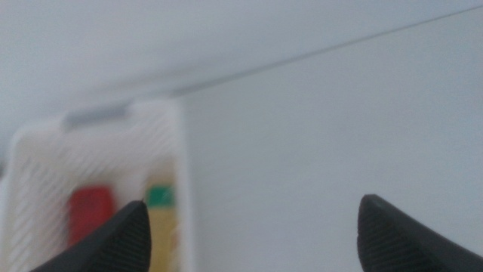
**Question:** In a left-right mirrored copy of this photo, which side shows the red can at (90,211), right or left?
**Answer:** right

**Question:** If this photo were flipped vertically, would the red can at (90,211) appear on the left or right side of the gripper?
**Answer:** left

